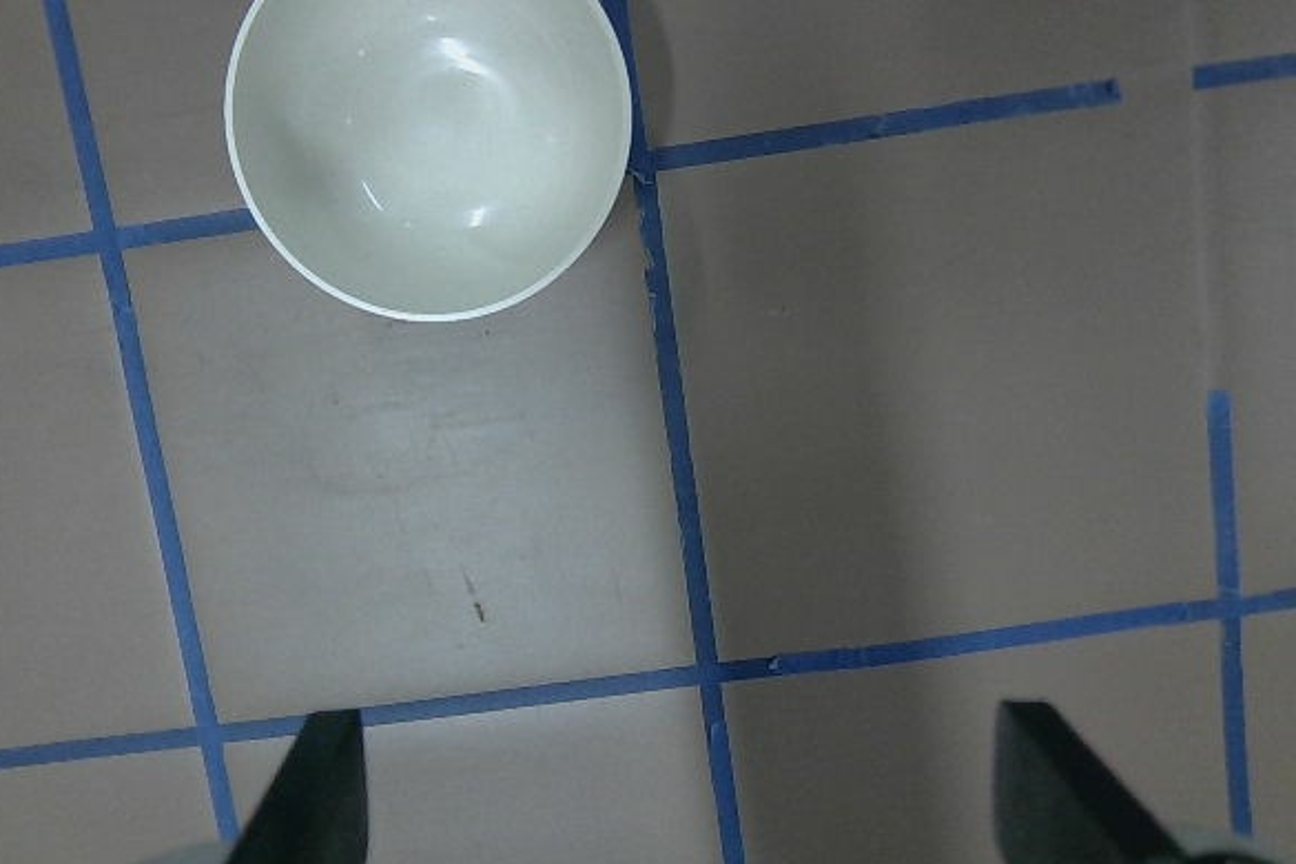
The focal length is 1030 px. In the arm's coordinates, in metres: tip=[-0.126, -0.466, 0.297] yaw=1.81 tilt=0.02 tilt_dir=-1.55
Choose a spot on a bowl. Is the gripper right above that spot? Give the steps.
Bowl: pixel (426, 100)
Spot straight below the gripper: (638, 412)
Offset right in the picture ≈ -0.090 m
Offset up in the picture ≈ 0.139 m
Picture right, in the arm's axes = (cos(yaw), sin(yaw)) = (cos(1.81), sin(1.81)) = (-0.237, 0.972)
Picture up, in the arm's axes = (-sin(yaw), cos(yaw)) = (-0.972, -0.237)
Move = offset right × picture right + offset up × picture up = -0.090 × (-0.237, 0.972) + 0.139 × (-0.972, -0.237) = (-0.114, -0.120) m
New position = tip + move = (-0.126, -0.466) + (-0.114, -0.120) = (-0.240, -0.586) m
Distance to move = √((-0.114)² + (-0.120)²) = 0.166 m
Lined up (within 0.02 m)? 0.166 ≥ 0.02, so no
